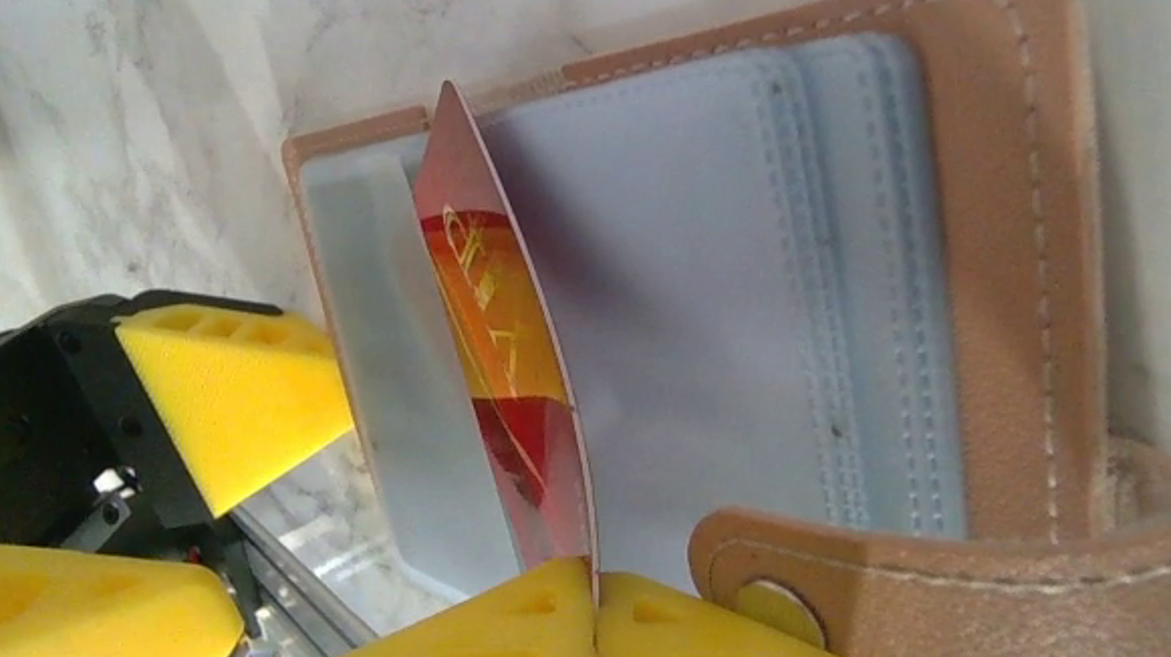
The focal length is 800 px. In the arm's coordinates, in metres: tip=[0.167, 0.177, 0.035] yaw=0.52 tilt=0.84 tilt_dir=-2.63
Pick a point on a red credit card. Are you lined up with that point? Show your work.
Red credit card: at (496, 307)
Where the gripper would land if lowered vertically: (693, 543)
Error right in the image ~ -0.030 m
Error up in the image ~ 0.026 m
Image right, in the arm's axes = (cos(yaw), sin(yaw)) = (cos(0.52), sin(0.52)) = (0.868, 0.497)
Image up, in the arm's axes = (-sin(yaw), cos(yaw)) = (-0.497, 0.868)
Move = error right * image right + error up * image up = -0.030 * (0.868, 0.497) + 0.026 * (-0.497, 0.868) = (-0.039, 0.008) m
Target = tip + move = (0.167, 0.177) + (-0.039, 0.008) = (0.128, 0.185) m
Length of the move = sqrt((-0.039)**2 + 0.008**2) = 0.040 m
Lined up (within 0.02 m)? 0.040 >= 0.02, so no
